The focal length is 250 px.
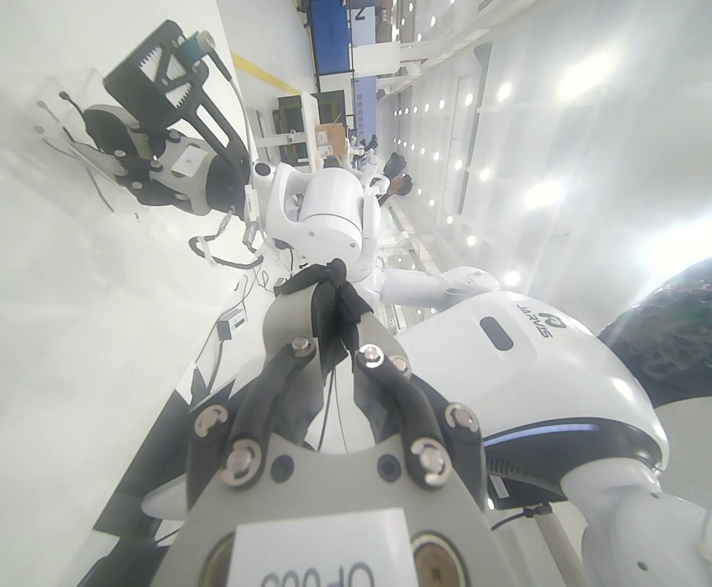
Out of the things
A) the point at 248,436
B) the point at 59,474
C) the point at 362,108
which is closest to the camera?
the point at 248,436

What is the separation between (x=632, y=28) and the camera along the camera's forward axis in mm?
2917

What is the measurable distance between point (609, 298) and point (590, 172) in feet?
5.785

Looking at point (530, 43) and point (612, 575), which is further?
point (530, 43)

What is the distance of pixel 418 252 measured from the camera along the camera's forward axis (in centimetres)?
601.4

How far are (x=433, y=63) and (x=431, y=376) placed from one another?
7762 millimetres

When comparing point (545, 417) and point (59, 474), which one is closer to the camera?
point (59, 474)

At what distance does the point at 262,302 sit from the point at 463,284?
197.9 centimetres

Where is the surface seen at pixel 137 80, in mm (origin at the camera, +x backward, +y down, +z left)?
(-149, -127, 123)

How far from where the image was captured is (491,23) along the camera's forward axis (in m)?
4.322

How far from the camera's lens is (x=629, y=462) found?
276 millimetres

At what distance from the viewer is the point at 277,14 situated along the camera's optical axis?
3.384m

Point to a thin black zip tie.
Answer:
(332, 384)

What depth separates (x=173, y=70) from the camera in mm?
166

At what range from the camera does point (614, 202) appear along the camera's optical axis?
3.227 meters

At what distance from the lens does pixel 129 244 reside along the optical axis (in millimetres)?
297

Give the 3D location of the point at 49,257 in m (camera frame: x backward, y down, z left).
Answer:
(-0.219, -0.030, 0.259)

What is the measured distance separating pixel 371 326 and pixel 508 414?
32.6cm
